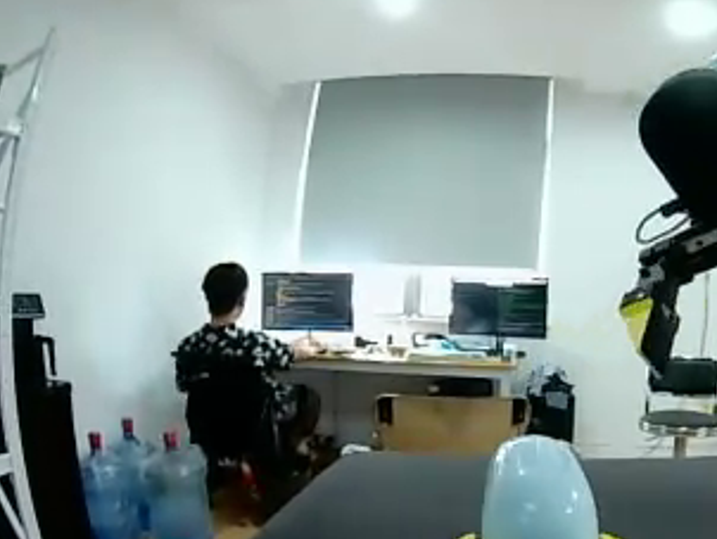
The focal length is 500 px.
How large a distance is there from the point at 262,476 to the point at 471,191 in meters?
1.958

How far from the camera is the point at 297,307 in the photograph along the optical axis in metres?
2.937

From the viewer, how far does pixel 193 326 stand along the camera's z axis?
8.896ft

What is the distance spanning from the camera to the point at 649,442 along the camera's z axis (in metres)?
2.390

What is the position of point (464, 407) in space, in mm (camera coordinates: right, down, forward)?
(311, 414, 1443)

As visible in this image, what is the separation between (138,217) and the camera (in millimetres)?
2326

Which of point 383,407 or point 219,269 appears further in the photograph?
point 219,269

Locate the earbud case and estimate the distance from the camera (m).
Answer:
(540, 509), 0.081 m

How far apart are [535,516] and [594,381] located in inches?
112.99

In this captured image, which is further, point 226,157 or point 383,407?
point 226,157

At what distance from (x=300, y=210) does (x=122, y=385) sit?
1.600 metres

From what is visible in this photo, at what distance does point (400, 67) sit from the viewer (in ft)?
10.009

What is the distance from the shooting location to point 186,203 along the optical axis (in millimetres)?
2659

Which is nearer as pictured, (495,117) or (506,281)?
(506,281)

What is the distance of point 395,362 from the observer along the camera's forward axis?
2318mm

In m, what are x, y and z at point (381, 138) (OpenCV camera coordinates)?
(0.106, -0.832, 3.157)

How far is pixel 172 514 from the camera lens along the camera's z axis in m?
1.696

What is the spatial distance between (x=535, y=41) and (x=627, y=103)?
0.782m
